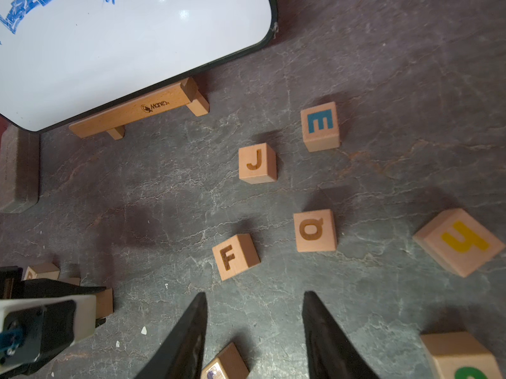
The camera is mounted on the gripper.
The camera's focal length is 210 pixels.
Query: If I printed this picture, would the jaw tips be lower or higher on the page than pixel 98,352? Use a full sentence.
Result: In the picture, the jaw tips appear higher than pixel 98,352.
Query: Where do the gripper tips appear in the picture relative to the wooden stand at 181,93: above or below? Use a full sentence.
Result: In the picture, the gripper tips are below the wooden stand at 181,93.
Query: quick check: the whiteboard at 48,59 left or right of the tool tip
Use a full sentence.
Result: Aligning the TCP with the whiteboard at 48,59 requires a shift to the left.
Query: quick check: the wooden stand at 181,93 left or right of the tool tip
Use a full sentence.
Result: Aligning the TCP with the wooden stand at 181,93 requires a shift to the left.
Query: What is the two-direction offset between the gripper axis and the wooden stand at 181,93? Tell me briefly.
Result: It's 7.4cm left and 6.9cm up.
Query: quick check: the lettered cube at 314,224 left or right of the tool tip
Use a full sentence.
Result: Aligning the TCP with the lettered cube at 314,224 requires a shift to the right.
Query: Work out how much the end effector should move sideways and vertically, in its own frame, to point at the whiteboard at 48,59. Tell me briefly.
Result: Move 22.4cm left and 9.9cm up.
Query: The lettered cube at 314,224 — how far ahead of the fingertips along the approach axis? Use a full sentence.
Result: Only counting the approach direction, the lettered cube at 314,224 is forward of the fingertip plane by 7.6cm.
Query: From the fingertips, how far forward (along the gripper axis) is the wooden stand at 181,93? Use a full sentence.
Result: Along where the gripper points, the separation between its tips and the wooden stand at 181,93 is 16.7cm.
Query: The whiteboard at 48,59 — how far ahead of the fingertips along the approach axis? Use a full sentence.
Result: The axial distance from the jaws to the whiteboard at 48,59 is 19.8cm.
